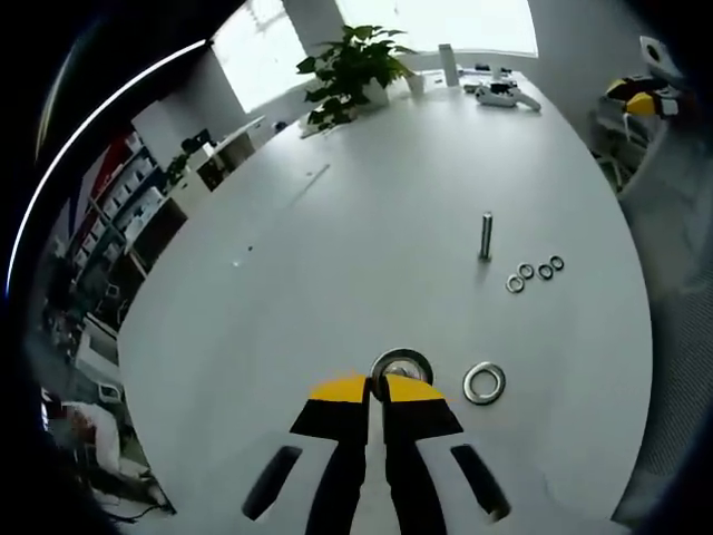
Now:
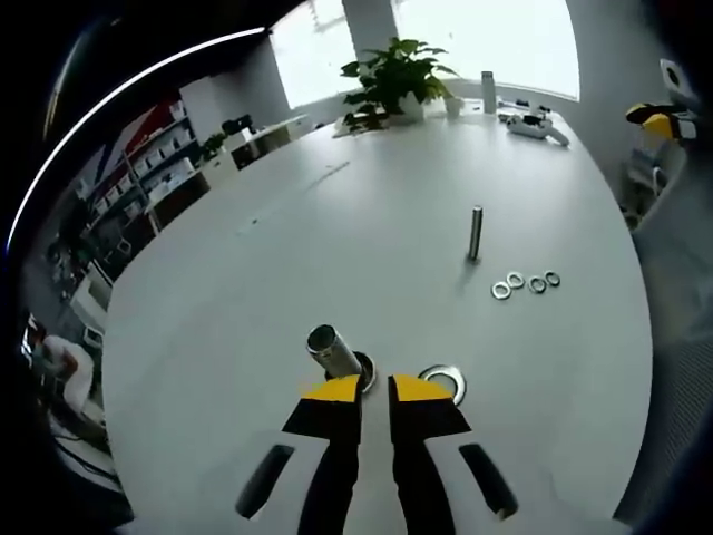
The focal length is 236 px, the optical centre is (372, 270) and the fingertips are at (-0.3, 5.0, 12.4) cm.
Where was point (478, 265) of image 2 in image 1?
[490, 262]
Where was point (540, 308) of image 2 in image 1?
[551, 295]
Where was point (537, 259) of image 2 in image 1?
[539, 244]
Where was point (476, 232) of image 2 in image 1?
[486, 234]
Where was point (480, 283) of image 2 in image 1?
[495, 279]
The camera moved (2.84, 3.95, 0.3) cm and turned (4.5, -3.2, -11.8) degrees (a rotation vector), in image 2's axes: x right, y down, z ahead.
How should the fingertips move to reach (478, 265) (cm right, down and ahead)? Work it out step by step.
Match in image 1: (490, 262)
Lens distortion: small
Without the rotation = (490, 262) rotated by (-4.5, 3.2, 11.8) degrees = (505, 307)
Parallax in y = 307 - 265 = 42 px
Pixels from centre = 307 - 270 = 37 px
Depth = (focal length × move down - pixels from centre × move ahead) / parallax = (236 × 3.95 - 37 × 0.3) / 42 = (932.2 - 11.1) / 42 = 921.1 / 42 = 21.9 cm
Right of the camera ≈ 10.6 cm
Down from the camera ≈ -0.5 cm
From the fingertips = (right, down, depth) - fingertips = (10.6, -0.5, 21.9) - (-0.3, 5.0, 12.4) = (10.9, -5.5, 9.5) cm
Would closing now pinch that exact spot? no
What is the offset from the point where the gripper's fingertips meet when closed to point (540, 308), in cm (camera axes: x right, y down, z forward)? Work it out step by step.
Match in image 1: (551, 295)
Lens distortion: too large to triangulate
Depth ≈ 16.6 cm
Right of the camera ≈ 14.7 cm
Down from the camera ≈ 3.2 cm
From the fingertips = (right, down, depth) - fingertips = (14.7, 3.2, 16.6) - (-0.3, 5.0, 12.4) = (15.0, -1.8, 4.2) cm
Would closing now pinch that exact spot? no
